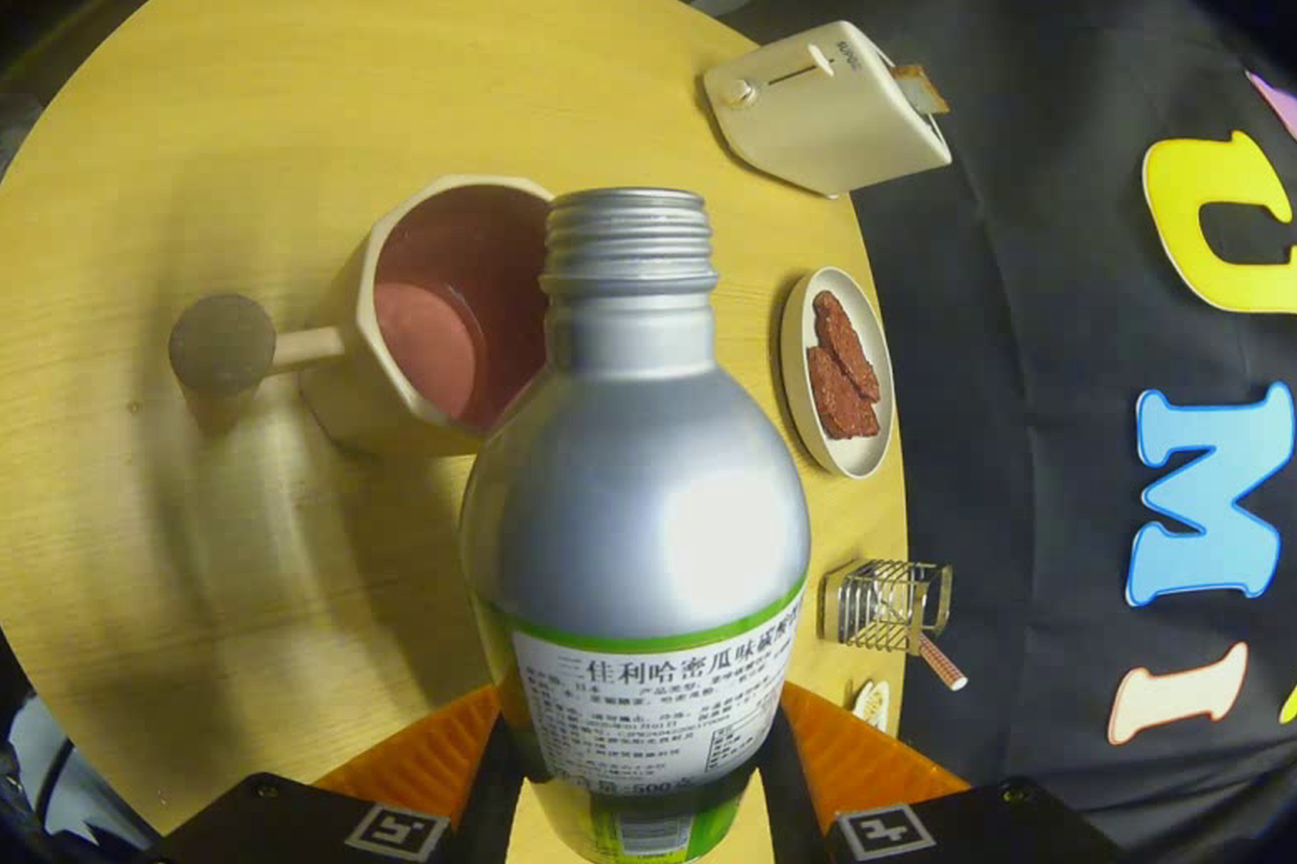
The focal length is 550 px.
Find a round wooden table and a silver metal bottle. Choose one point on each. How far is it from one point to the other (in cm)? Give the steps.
Round wooden table: at (237, 187), depth: about 16.7 cm
Silver metal bottle: at (635, 518), depth: about 7.6 cm
Offset across the image: about 25.6 cm
Depth offset = 16.7 - 7.6 = 9.1 cm
Total distance = sqrt(offset across the image^2 + depth offset^2) = sqrt(25.6^2 + 9.1^2) = 27.2 cm
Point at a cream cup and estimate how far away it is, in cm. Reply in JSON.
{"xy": [437, 310], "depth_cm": 23.4}
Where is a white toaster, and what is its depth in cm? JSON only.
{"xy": [823, 102], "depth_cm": 30.6}
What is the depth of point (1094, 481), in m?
0.543
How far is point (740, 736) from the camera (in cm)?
9.9
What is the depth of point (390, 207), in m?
0.223
